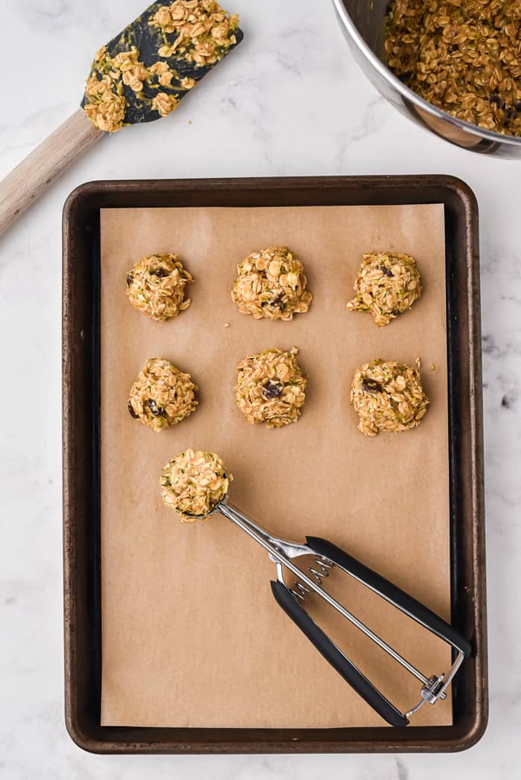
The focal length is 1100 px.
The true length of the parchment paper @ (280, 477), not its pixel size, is 30.7cm.
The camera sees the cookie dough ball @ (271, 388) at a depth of 64.2cm.
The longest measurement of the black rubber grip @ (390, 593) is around 11.3cm.
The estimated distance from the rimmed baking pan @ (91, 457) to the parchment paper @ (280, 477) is 11.5cm.
